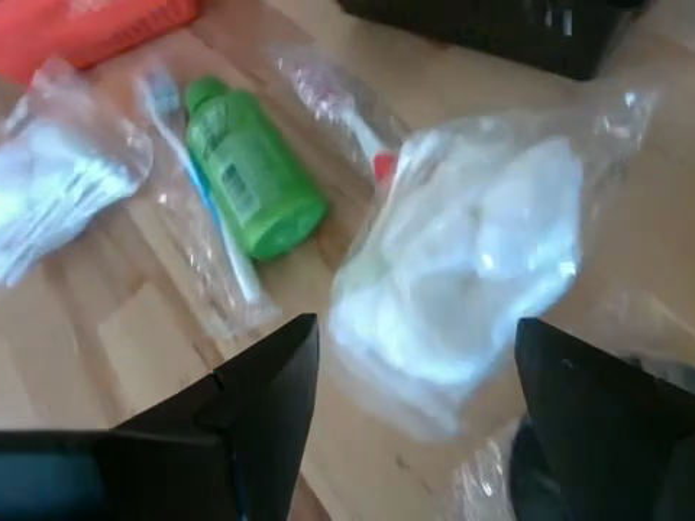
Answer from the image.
<question>I want to add a text label beside the green bottle located at (267, 196) on its side away from the gripper. Should it go to the right or left of the green bottle located at (267, 196)?</question>
<answer>Left</answer>
<question>If the picture were rotated 90 degrees to the right, would the green bottle located at (267, 196) sit below or above the toothbrush located at (158, 91)?</question>
<answer>Below</answer>
<question>Coming at the toothbrush located at (158, 91) from the side nearest the gripper: is that from the right or left in the image?</question>
<answer>Right</answer>
